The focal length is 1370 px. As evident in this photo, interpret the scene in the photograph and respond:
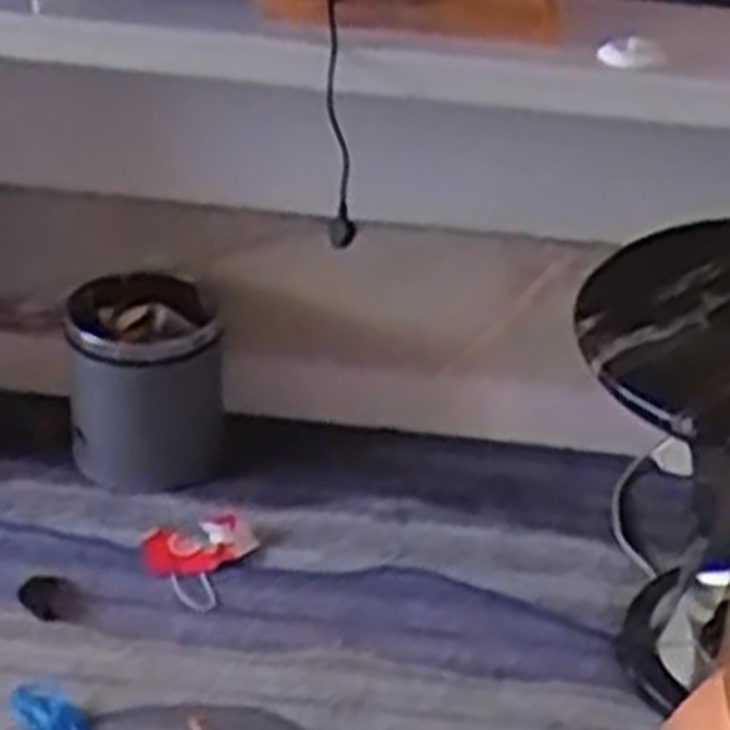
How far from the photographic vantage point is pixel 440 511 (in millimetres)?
2135

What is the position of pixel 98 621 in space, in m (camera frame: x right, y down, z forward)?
(-0.354, 0.343, 1.825)

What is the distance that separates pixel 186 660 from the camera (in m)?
1.769

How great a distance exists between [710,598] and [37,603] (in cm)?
92.5

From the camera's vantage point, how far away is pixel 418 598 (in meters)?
1.935

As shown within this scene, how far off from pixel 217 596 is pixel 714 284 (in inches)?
31.37

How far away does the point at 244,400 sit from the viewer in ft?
7.047

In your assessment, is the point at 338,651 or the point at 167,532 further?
the point at 167,532

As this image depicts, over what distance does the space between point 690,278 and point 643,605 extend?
506 mm

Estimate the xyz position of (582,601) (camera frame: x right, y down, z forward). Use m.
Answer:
(0.317, 0.346, 1.971)

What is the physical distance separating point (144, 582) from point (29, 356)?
62.8cm

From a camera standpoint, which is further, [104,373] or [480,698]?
[104,373]

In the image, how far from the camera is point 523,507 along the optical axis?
2.159m

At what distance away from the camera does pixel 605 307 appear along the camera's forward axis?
156.9 cm

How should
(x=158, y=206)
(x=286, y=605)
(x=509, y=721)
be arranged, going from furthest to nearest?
(x=158, y=206) → (x=286, y=605) → (x=509, y=721)

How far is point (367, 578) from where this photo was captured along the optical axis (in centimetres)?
196.6

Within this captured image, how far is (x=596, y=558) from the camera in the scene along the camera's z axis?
6.707 feet

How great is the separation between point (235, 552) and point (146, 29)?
0.741 metres

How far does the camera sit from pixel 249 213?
209.6cm

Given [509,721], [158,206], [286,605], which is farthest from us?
[158,206]

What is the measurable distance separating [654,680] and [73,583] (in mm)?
817

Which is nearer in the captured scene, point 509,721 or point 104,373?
point 509,721

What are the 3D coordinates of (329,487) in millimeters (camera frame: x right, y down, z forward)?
(-55, 194, 2150)
